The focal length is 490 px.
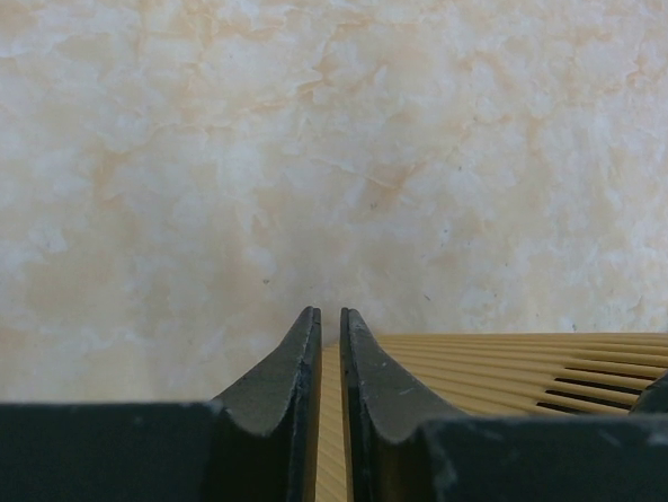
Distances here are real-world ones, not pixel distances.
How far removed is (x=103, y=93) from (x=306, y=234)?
16.0 cm

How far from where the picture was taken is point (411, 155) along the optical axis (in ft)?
1.272

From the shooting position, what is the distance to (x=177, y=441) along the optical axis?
1.53 inches

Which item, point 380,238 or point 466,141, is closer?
point 380,238

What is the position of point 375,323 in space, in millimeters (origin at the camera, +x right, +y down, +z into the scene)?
(31, 54, 364)

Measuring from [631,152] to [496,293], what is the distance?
22.1 cm

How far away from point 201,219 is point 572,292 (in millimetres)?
332

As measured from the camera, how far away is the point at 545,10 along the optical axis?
0.455 meters

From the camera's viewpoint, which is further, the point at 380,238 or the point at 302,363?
the point at 380,238

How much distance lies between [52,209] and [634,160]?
51.2 centimetres

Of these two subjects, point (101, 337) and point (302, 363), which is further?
point (101, 337)

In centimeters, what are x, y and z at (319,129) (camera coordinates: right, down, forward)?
(-1.1, -8.9, 35.9)

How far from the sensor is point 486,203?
412 millimetres

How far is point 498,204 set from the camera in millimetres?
417

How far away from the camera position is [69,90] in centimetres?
29.8

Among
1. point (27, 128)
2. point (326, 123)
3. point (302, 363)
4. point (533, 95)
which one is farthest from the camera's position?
point (533, 95)

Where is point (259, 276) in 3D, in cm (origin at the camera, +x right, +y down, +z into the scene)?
(-5.1, 1.8, 33.4)

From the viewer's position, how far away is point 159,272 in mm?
310

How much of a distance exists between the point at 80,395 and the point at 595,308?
42.8 cm

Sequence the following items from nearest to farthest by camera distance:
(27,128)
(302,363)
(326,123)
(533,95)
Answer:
(302,363)
(27,128)
(326,123)
(533,95)

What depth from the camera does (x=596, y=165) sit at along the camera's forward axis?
0.465 metres

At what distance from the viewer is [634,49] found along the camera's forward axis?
19.57 inches

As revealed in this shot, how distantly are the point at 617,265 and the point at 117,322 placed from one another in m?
0.440
